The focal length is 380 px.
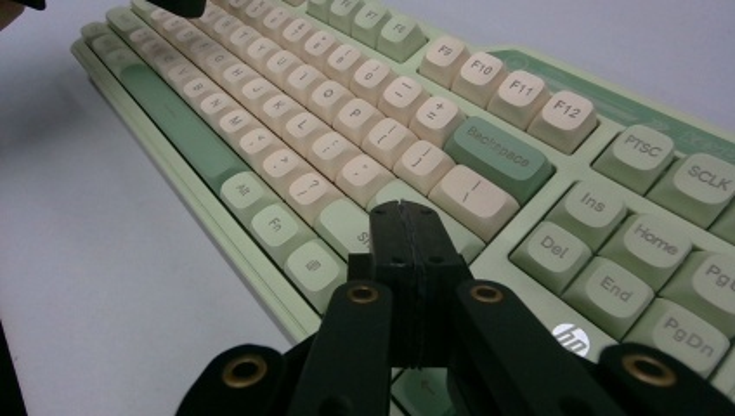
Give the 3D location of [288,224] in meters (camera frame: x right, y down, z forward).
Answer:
(-0.029, 0.006, 0.140)

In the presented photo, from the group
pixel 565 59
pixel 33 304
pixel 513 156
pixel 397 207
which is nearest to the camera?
pixel 397 207

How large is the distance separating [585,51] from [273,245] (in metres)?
0.191

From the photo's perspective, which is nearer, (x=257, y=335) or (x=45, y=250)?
(x=257, y=335)

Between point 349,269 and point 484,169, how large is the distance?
0.072 metres

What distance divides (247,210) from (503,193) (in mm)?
95

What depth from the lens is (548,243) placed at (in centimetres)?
11.6

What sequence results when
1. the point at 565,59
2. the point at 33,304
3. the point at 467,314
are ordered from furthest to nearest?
1. the point at 565,59
2. the point at 33,304
3. the point at 467,314

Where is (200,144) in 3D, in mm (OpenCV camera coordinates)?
(-75, -28, 170)

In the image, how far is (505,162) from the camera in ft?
0.430

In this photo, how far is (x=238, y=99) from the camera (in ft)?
0.609

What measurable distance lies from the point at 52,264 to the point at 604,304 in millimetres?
233

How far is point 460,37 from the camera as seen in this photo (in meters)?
0.223

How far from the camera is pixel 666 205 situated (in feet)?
0.390

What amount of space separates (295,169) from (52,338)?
0.424 ft

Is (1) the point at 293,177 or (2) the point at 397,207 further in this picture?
(1) the point at 293,177

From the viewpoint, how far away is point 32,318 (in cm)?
16.8

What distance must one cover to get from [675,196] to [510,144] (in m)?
0.052

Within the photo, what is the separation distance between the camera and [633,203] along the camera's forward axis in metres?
0.121

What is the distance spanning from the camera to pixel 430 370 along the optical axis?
10.5 cm

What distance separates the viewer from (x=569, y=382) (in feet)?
0.160

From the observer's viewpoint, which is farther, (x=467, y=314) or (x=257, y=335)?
(x=257, y=335)

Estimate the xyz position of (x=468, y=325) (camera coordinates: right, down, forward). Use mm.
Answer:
(17, 20, 63)
